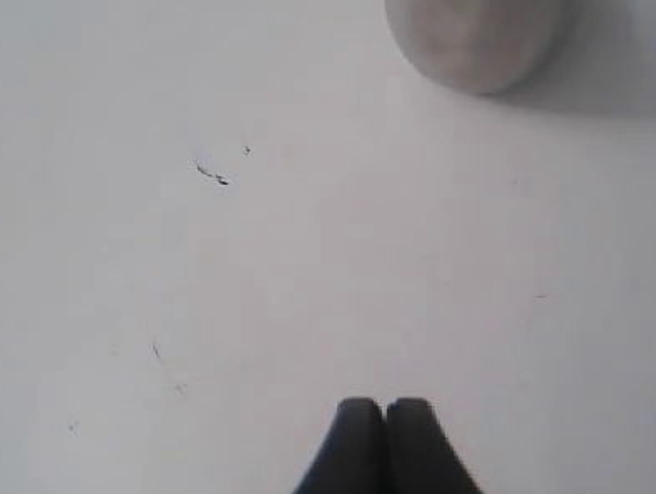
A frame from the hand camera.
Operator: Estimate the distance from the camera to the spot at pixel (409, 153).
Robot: 30.9cm
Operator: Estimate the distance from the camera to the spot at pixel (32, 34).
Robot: 33.4cm
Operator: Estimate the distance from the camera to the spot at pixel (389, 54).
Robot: 32.6cm
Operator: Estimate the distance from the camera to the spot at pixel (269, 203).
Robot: 30.2cm
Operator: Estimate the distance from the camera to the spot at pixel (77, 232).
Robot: 30.0cm
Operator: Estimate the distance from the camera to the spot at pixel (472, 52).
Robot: 27.3cm
